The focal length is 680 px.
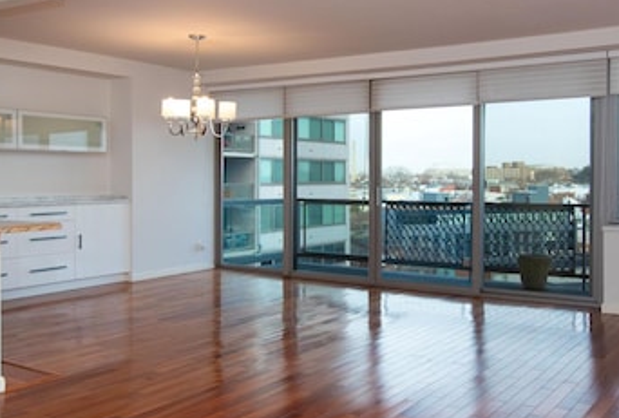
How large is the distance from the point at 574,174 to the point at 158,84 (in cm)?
474

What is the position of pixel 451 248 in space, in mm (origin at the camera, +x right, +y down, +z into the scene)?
(1504, 420, 7135)

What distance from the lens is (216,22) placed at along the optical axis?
5666 mm

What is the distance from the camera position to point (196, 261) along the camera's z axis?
8643 mm

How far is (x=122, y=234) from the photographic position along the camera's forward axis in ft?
25.1

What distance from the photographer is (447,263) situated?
7145mm

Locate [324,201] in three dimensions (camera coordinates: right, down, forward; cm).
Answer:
(19, -9, 810)

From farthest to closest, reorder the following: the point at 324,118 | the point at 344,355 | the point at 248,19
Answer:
the point at 324,118, the point at 248,19, the point at 344,355

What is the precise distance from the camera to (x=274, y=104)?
8.19 metres

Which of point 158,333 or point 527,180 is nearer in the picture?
point 158,333

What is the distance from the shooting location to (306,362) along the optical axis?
4419 mm

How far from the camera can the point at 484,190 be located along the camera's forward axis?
6.79 metres

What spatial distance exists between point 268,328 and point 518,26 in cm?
322

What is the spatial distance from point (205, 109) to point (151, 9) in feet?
2.97

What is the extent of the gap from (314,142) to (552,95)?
295 centimetres

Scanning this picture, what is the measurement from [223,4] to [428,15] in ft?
5.16

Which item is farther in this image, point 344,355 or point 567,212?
point 567,212

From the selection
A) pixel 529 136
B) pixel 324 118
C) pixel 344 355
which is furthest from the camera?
pixel 324 118

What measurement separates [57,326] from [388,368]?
111 inches

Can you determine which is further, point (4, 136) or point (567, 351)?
point (4, 136)

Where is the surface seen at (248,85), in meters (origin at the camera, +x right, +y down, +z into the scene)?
(-0.72, -1.48, 8.25)

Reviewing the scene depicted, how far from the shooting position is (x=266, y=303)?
6487 millimetres

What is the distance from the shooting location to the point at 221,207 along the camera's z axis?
8.85 m
